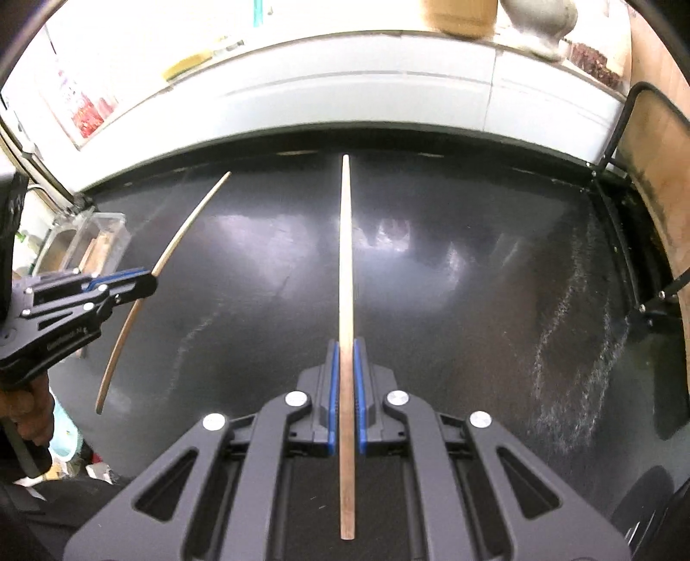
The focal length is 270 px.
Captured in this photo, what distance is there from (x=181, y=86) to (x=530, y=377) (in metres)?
0.572

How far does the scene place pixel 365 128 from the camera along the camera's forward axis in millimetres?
306

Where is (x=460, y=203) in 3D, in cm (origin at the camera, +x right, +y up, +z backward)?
(13.0, 9.1, -27.6)

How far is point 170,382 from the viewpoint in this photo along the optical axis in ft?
0.735

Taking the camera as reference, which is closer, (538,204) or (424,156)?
(538,204)

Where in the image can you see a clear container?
(92, 241)

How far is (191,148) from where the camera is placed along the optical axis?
1.204 feet

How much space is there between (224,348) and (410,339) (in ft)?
0.575

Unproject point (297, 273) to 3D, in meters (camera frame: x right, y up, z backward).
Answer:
(-0.049, 0.010, -0.261)

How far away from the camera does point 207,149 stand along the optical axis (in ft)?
1.197

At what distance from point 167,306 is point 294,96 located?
315 millimetres

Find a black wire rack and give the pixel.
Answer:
(646, 143)

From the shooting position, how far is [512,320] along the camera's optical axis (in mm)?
210

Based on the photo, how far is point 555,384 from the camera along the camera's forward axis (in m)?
0.175

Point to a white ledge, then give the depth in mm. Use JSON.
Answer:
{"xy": [345, 99], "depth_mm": 283}

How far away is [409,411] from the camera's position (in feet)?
0.224

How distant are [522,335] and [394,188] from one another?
215 millimetres

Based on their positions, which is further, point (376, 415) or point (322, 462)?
point (322, 462)

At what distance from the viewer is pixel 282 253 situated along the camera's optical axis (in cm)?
27.5

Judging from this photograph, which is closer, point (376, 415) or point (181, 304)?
point (376, 415)
